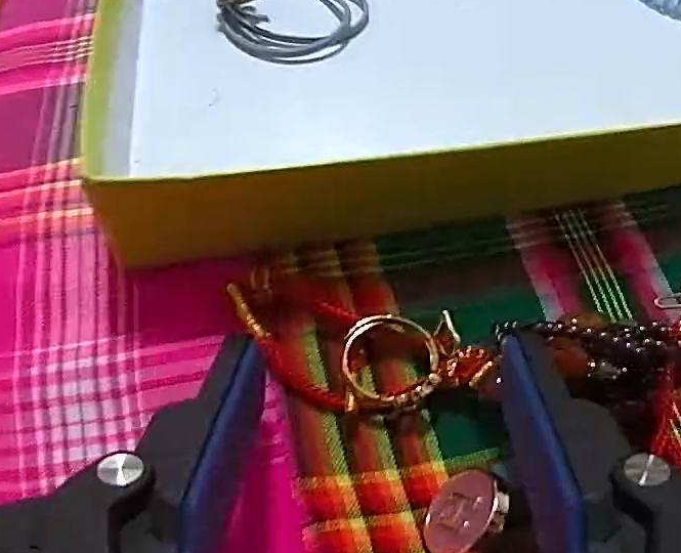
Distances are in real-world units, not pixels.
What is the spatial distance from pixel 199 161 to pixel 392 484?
10.3 cm

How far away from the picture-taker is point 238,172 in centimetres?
13.1

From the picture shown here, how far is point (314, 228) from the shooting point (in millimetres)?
154

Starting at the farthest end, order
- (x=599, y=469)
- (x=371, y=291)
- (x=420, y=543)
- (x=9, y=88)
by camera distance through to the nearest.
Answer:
(x=9, y=88) > (x=371, y=291) > (x=420, y=543) > (x=599, y=469)

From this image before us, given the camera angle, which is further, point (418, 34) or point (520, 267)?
point (418, 34)

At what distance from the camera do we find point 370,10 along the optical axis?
8.40 inches

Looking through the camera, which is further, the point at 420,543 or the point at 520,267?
the point at 520,267

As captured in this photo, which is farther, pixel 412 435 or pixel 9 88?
pixel 9 88

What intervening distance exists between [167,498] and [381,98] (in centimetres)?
14.4

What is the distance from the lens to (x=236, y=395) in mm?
103

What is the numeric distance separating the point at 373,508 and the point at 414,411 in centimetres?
2.4

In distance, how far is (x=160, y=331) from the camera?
0.148m

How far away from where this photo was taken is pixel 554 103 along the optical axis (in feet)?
0.624

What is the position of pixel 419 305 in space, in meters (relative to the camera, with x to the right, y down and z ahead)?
(0.019, 0.007, 0.154)

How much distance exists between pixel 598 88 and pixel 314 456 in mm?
152

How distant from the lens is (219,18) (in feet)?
0.685

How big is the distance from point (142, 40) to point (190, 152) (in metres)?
0.061

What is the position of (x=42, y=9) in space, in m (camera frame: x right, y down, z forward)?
(-0.123, -0.103, 0.218)

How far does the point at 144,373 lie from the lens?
5.59 inches

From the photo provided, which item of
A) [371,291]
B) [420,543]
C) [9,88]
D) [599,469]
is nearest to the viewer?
[599,469]

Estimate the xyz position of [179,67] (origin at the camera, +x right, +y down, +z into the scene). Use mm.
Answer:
(-54, -68, 197)

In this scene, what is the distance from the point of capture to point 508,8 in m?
0.217

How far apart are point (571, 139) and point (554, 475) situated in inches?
3.51
